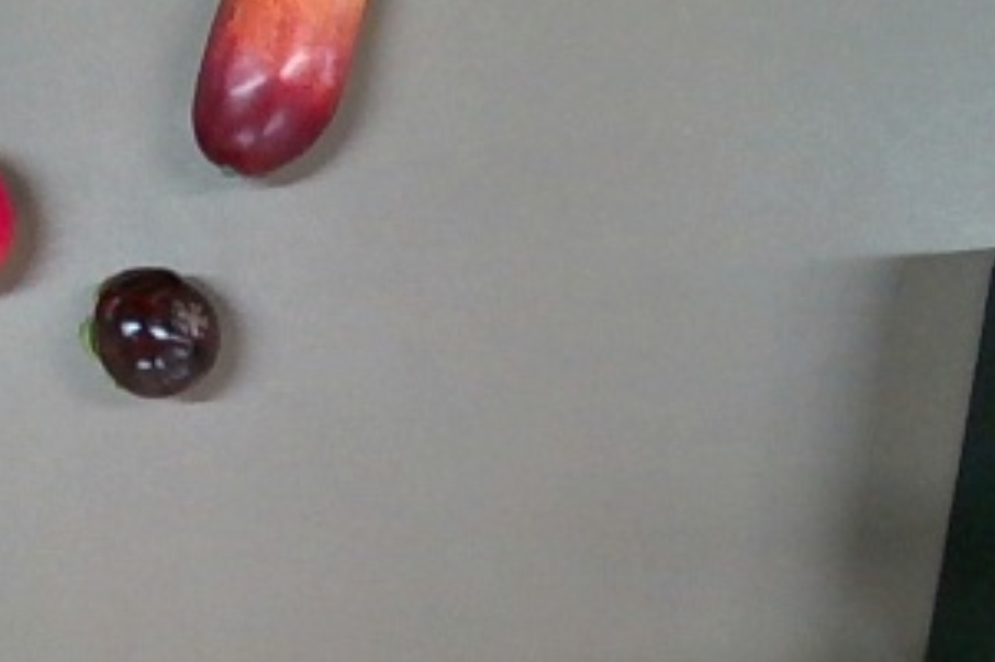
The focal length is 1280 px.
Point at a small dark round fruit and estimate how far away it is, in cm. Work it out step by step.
Location: (149, 327)
Edges: (104, 284), (200, 379)
Size in the image = √((200 - 104)² + (379 - 284)²) = 135 px
Physical size ≈ 6.2 cm
Depth = focal length · physical size / size in the image = 1280 · 6.2 / 135 = 58.8 cm
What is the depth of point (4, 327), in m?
0.64
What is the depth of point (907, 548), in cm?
62.4
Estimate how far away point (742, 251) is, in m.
0.61
